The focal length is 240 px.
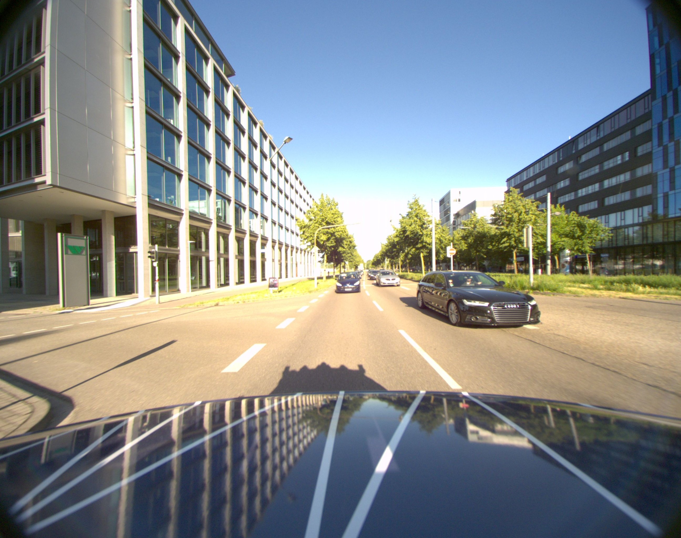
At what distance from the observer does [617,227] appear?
41.7 m

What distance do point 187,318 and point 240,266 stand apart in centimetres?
2625

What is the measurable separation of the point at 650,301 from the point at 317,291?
17.0 meters

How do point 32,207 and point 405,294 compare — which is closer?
point 405,294

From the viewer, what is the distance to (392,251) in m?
52.2

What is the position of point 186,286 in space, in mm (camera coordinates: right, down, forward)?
(-13928, 1327, 21415)

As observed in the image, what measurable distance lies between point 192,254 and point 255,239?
491 inches

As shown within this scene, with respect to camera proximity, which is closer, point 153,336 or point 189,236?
point 153,336

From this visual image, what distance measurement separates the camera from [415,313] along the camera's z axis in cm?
892

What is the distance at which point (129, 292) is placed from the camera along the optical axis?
2336 cm

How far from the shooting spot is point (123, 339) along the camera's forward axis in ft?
21.5

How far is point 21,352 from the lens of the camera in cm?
557

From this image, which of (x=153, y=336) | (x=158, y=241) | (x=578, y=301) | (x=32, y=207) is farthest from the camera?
(x=158, y=241)

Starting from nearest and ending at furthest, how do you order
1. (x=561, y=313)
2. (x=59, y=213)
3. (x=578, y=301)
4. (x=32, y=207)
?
(x=561, y=313) → (x=578, y=301) → (x=32, y=207) → (x=59, y=213)

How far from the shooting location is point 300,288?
68.6 feet

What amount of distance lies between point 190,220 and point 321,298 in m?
16.1

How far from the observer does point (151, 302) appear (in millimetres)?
15629

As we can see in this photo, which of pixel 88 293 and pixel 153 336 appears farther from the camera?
pixel 88 293

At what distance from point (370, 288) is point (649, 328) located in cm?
1610

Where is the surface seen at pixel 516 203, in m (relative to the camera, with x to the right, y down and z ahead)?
(22.02, -8.51, 30.14)

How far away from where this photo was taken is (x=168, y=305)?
14.0 metres

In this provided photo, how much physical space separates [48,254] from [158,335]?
25446 mm

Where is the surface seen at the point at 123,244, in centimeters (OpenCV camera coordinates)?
(-1893, -234, 2078)
